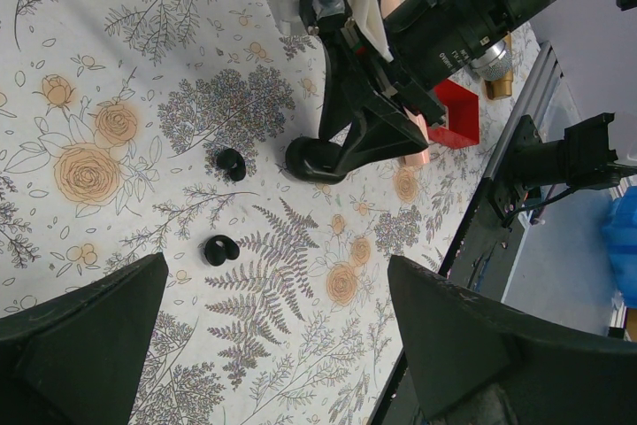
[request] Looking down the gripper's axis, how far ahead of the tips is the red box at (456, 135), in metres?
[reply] 0.275 m
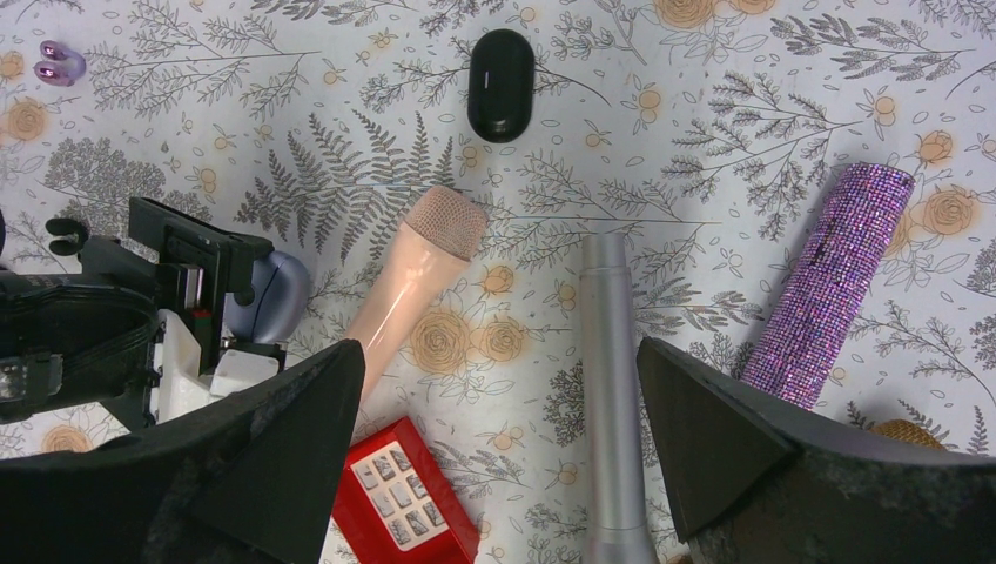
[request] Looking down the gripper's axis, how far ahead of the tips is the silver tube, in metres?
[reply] 0.042 m
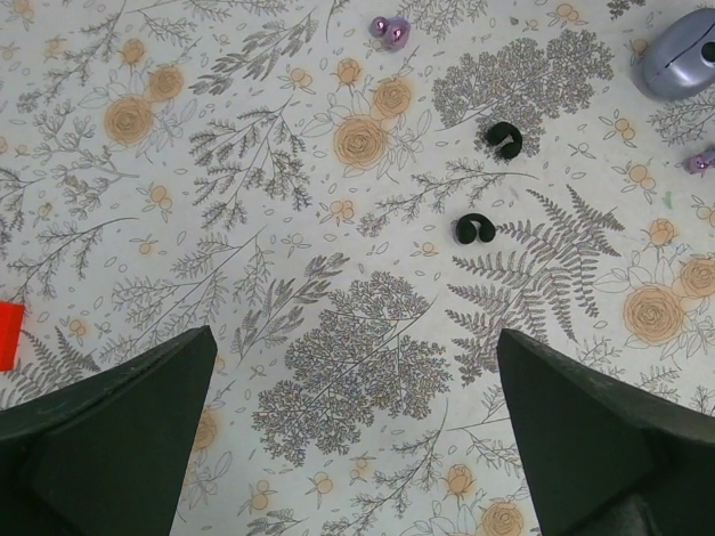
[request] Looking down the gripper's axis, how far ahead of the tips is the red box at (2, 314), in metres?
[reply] 0.129 m
